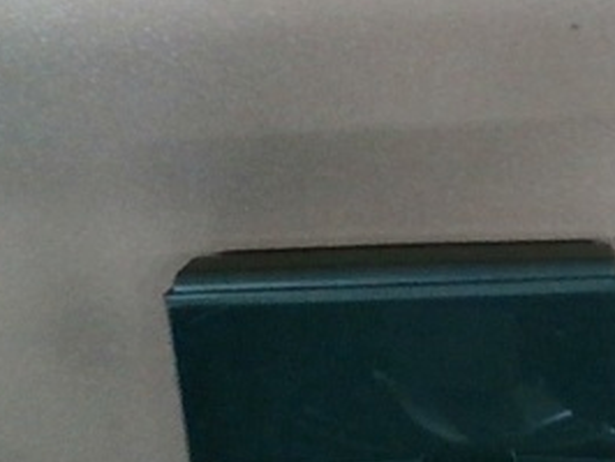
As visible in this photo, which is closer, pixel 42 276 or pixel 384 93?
pixel 384 93

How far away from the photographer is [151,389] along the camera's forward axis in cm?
16.7

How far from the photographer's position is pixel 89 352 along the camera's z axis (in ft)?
0.549

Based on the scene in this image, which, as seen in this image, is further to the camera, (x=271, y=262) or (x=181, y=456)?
(x=181, y=456)

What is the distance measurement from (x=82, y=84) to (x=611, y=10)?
8.6cm

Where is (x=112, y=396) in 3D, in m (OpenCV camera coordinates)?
(-0.034, 0.029, 0.169)

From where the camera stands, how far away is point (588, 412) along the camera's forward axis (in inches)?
5.12

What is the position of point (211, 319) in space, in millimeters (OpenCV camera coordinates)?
(-14, 13, 138)

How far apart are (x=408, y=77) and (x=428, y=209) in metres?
0.022

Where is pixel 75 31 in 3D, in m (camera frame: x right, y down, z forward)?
(-0.037, -0.033, 0.151)

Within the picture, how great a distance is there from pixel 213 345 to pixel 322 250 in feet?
0.078

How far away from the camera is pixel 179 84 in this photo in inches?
5.87

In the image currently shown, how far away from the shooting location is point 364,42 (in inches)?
5.51

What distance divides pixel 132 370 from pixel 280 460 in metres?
0.038

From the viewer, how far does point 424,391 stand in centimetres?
13.4

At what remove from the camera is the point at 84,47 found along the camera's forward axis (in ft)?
0.496

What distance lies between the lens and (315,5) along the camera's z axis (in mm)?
140

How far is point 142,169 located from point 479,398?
6.7 cm

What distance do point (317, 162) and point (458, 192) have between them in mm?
23

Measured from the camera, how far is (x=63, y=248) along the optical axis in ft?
0.533
